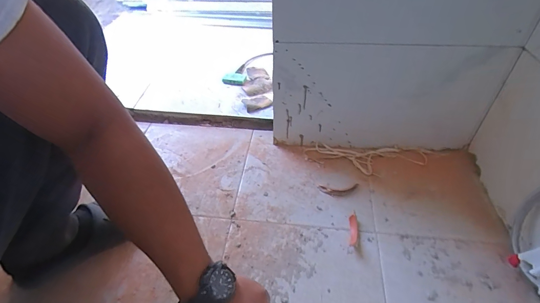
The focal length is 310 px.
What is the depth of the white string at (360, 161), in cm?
77.2
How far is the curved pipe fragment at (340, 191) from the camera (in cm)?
70.3
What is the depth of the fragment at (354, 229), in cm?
61.4
